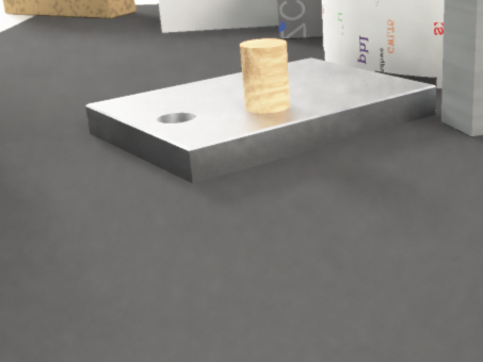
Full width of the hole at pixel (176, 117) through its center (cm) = 1.1cm
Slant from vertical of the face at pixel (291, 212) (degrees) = 90°
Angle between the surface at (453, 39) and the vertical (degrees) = 0°
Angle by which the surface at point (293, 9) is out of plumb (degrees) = 0°
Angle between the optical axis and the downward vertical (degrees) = 70°
